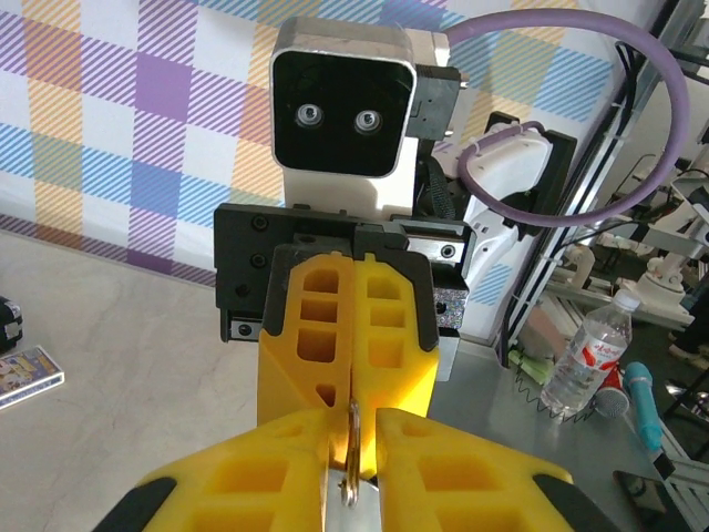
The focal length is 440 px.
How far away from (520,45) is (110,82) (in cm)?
64.2

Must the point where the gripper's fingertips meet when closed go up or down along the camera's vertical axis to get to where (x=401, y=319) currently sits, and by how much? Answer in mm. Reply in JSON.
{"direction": "up", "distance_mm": 20}

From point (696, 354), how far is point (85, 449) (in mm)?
3813

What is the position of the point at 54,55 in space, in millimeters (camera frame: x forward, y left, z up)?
(684, 466, 336)

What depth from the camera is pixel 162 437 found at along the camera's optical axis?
19.28 inches

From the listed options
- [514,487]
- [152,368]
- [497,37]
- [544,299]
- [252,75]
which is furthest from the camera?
[544,299]

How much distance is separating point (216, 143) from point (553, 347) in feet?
2.348

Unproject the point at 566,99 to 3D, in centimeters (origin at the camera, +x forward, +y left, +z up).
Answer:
(66.2, -33.5, 25.8)

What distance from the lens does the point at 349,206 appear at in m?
0.180

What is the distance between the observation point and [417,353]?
0.117 metres

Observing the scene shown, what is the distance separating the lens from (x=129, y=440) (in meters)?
0.475

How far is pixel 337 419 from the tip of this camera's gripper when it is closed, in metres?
0.009

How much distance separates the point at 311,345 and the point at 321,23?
3.75 inches

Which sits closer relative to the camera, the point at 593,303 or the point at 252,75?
the point at 252,75

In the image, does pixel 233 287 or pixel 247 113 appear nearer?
pixel 233 287

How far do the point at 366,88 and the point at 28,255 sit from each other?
2.577ft

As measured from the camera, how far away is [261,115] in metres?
0.706

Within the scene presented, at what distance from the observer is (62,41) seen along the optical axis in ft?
2.211

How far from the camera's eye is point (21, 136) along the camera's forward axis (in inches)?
29.42

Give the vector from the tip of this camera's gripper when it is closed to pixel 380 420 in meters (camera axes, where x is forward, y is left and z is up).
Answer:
(-0.009, -0.005, 0.006)

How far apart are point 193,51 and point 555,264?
0.690 metres

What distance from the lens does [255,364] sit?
633 mm

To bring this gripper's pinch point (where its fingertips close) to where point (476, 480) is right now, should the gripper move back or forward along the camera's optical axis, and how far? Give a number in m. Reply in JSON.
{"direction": "back", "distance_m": 0.022}

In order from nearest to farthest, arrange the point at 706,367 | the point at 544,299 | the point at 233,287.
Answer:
1. the point at 233,287
2. the point at 544,299
3. the point at 706,367

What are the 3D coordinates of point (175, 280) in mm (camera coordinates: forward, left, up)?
(758, 301, -24)

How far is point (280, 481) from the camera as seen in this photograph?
0.072 m

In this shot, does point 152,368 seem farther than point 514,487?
Yes
